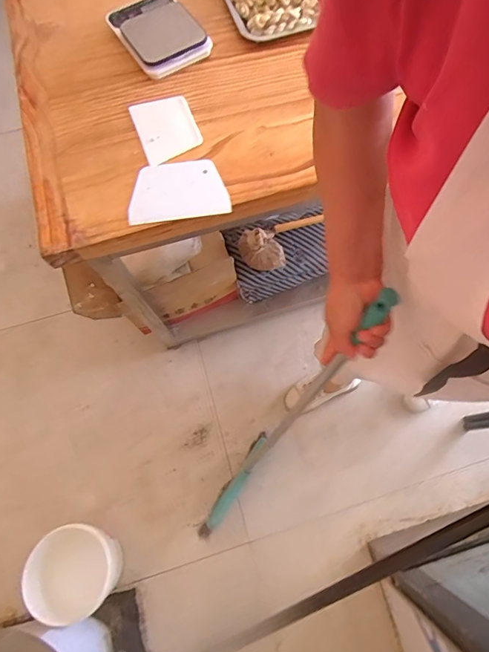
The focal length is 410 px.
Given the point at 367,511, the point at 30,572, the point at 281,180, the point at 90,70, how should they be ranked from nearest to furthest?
1. the point at 281,180
2. the point at 90,70
3. the point at 30,572
4. the point at 367,511

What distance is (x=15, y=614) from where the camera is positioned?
1052 millimetres

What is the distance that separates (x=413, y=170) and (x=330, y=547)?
42.48 inches

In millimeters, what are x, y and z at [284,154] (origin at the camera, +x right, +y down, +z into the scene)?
(65, -276, 649)

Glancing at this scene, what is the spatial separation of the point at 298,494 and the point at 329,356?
709 mm

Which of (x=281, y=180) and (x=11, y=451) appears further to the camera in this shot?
(x=11, y=451)

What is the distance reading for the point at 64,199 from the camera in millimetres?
658

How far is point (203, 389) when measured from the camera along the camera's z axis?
1.25 meters

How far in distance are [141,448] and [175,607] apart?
391 millimetres

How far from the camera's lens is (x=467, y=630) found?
1.812ft

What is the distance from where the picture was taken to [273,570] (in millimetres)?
1056

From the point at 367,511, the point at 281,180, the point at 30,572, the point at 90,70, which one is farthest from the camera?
the point at 367,511

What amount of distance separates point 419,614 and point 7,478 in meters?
1.02

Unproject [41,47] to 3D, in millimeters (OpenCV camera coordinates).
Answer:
(-348, -482, 729)

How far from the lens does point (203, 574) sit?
3.467 feet

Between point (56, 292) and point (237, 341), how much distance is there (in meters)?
0.58

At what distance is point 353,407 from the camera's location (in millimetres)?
1184

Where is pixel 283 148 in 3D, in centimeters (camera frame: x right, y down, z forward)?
(6.3, -28.7, 65.4)

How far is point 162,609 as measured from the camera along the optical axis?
1.04 m

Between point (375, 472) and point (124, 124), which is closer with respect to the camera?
point (124, 124)

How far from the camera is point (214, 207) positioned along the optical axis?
0.65m

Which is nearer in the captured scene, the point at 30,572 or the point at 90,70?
the point at 90,70

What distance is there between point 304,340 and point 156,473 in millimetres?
562
